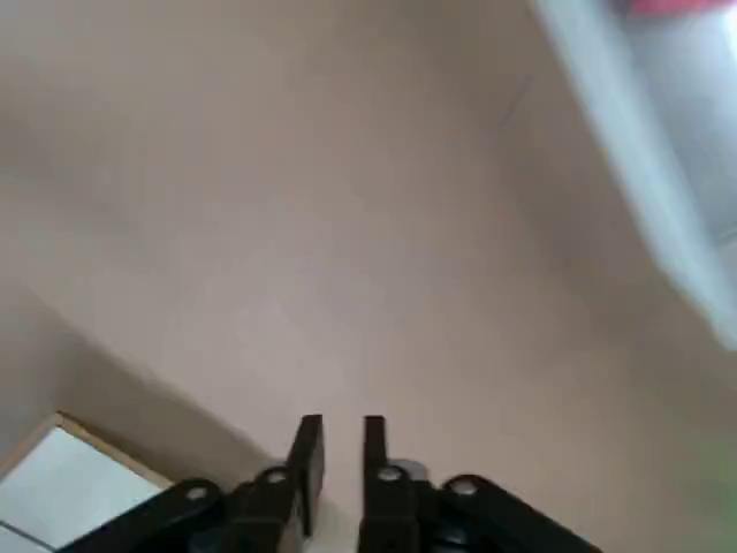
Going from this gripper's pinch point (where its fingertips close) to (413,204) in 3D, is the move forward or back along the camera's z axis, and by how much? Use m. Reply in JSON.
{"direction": "forward", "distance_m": 0.204}

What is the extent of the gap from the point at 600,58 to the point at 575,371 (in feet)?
0.872

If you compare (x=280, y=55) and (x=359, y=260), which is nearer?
(x=280, y=55)

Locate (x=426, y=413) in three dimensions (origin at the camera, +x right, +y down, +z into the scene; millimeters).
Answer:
(57, 136, 451)

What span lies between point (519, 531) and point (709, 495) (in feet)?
1.752

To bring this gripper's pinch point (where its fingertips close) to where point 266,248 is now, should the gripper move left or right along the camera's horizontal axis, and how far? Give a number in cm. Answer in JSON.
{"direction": "left", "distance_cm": 8.1}

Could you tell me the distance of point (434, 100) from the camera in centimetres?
32.5

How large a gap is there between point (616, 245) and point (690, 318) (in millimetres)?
100

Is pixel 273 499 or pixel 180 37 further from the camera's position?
pixel 180 37

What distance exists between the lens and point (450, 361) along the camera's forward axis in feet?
1.383

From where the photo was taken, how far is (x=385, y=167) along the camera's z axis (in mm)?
348

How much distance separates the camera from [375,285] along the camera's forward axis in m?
0.393

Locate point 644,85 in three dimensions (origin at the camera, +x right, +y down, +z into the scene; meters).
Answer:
(0.192, -0.135, 0.309)

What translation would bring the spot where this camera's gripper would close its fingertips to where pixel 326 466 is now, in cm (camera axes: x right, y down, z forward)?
(-4.0, 15.4, 33.8)

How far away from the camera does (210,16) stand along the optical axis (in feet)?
1.025

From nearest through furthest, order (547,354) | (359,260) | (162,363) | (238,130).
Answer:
(238,130), (359,260), (547,354), (162,363)

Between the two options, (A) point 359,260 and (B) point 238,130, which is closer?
(B) point 238,130

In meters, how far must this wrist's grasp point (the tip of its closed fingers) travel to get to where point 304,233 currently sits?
0.245

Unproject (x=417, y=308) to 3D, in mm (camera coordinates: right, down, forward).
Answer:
(42, 27, 400)

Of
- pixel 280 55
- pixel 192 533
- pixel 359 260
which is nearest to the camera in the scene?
pixel 192 533

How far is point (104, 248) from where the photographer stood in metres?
0.399

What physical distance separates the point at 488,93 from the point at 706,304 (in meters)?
0.220

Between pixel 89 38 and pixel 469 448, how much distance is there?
0.493 metres

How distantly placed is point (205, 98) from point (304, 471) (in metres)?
0.306

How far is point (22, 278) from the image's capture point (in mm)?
418

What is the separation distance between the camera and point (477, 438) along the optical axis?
1.508ft

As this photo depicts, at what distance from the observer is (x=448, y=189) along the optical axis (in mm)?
352
